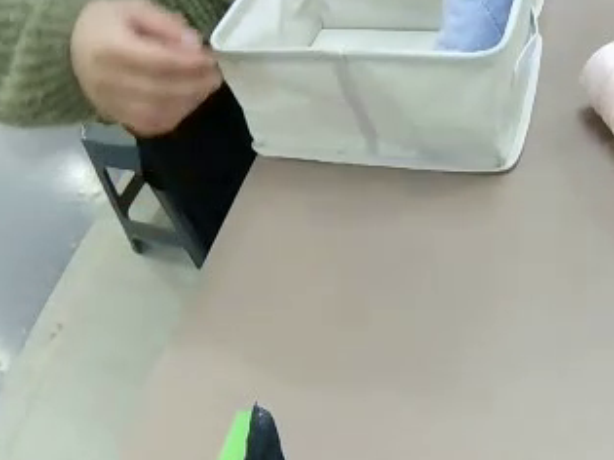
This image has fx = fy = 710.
Prompt: Need depth of the surface at [36, 162] from the camera.
Response: 233.0 centimetres

Prompt: Depth comparison between the surface at [468, 250] and the surface at [73, 355]: which is farther?
Response: the surface at [73, 355]

Prompt: How much is the distance from the surface at [36, 162] to the surface at [468, 250]?
Response: 205.7 centimetres

Prompt: nearer the camera? the surface at [98, 416] or the surface at [476, 170]
Response: the surface at [476, 170]

Prompt: What is the depth value of the surface at [607, 16]?
Response: 73.0 centimetres

Prompt: Please give distance of the surface at [73, 355] from the surface at [476, 170].
Response: 141.5 centimetres

Prompt: What's the camera depth reading for the surface at [347, 306]?
Response: 59.7 centimetres

